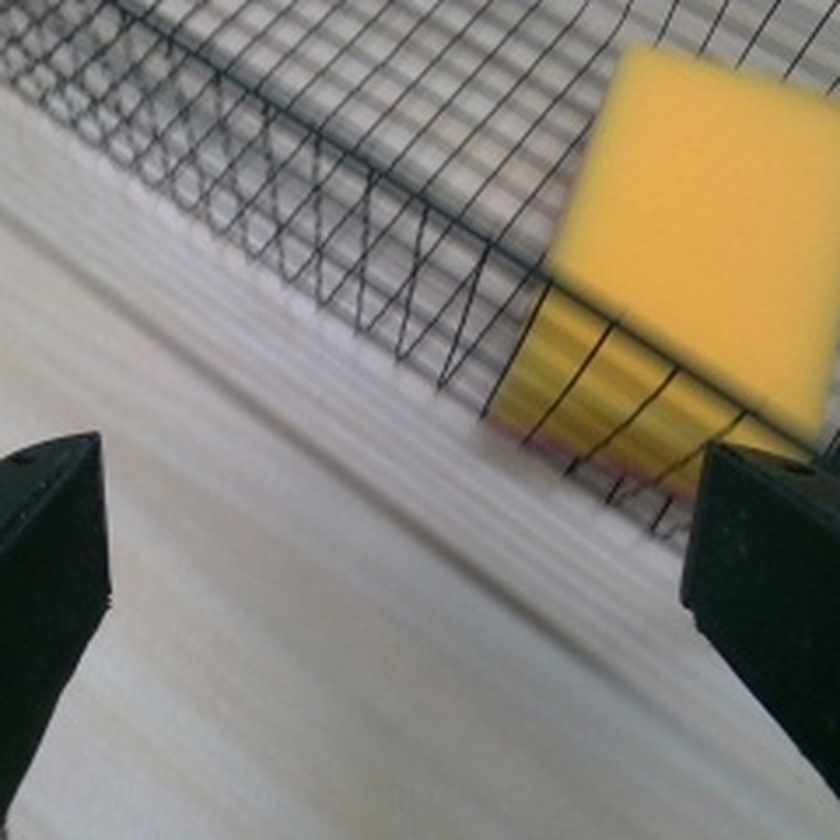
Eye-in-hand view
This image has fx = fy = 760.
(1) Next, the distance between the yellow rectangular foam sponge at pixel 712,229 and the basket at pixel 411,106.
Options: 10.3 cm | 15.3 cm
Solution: 10.3 cm
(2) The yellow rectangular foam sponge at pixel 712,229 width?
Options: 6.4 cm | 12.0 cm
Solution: 6.4 cm
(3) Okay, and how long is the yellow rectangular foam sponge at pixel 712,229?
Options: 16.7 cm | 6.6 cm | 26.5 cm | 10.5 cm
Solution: 10.5 cm
